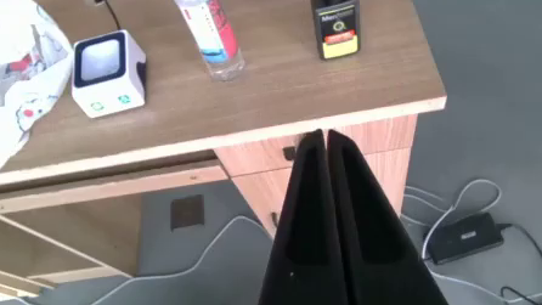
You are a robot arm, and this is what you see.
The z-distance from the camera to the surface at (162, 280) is 1.24 m.
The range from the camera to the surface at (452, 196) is 1.22 m.
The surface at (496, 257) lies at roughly 1.09 m from the camera.
